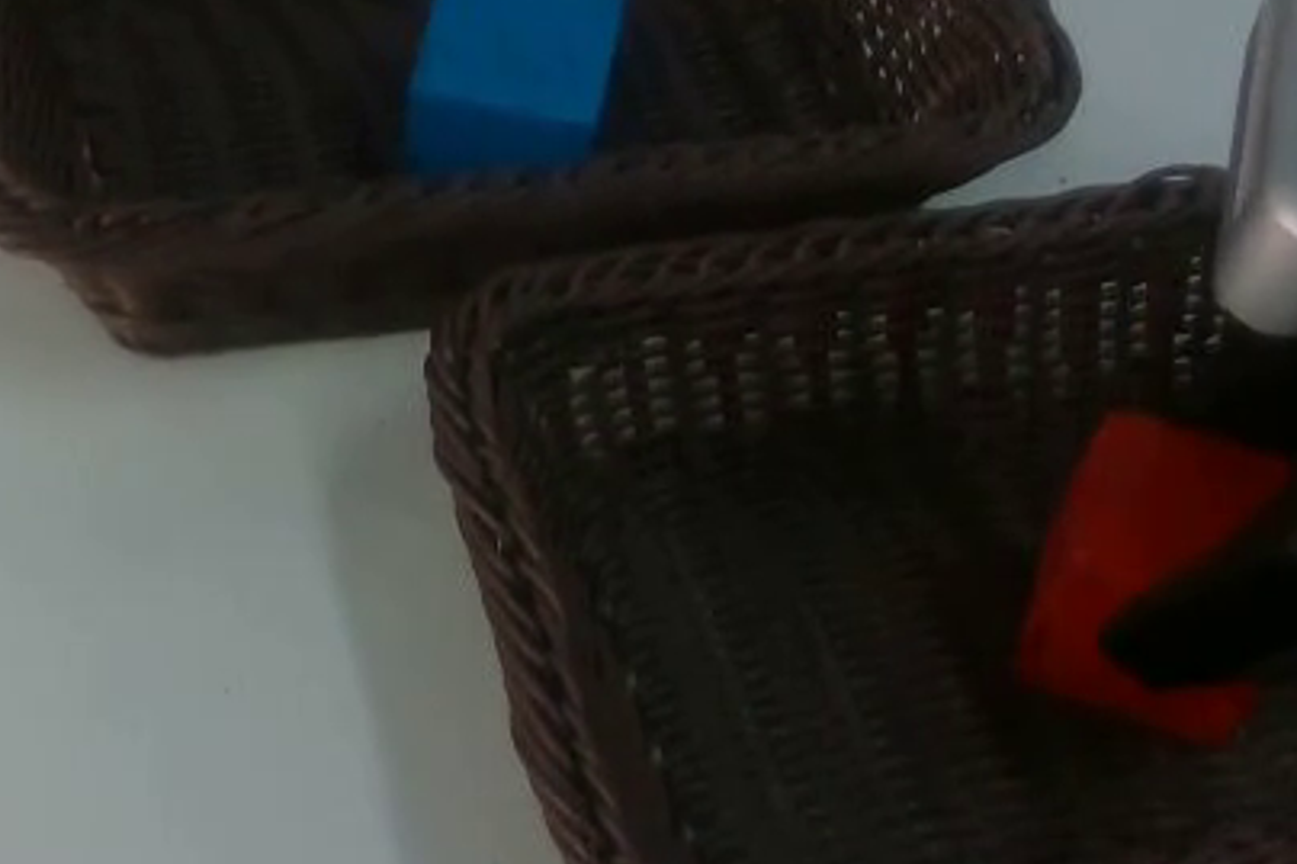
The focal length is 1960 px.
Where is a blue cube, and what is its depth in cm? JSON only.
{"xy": [518, 46], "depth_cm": 50.8}
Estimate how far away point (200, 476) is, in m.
0.510
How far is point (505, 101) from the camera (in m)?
0.500
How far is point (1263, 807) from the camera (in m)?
0.448
